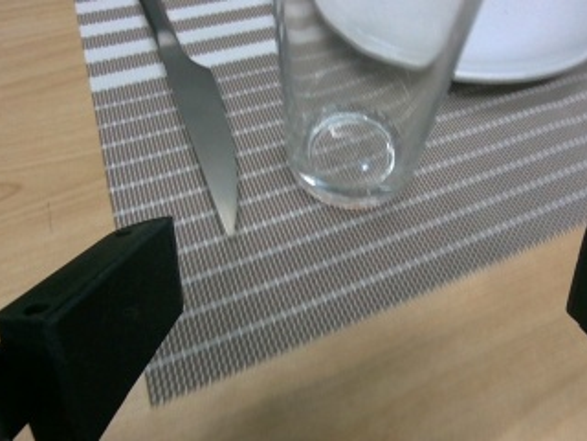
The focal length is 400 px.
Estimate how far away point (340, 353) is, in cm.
13.9
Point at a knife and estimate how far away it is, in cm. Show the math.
Location: (189, 78)
Endpoints: (181, 119), (223, 103)
Size in pixels = sqrt((223 - 181)^2 + (119 - 103)^2) = 45 px
Real size ≈ 2.1 cm
Distance = focal length * real size / size in pixels = 400 * 2.1 / 45 = 18.7 cm
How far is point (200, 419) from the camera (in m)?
0.126
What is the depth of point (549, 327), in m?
0.148
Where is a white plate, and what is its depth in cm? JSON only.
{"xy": [536, 37], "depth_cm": 22.9}
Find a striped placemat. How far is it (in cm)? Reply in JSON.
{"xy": [549, 151], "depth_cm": 19.3}
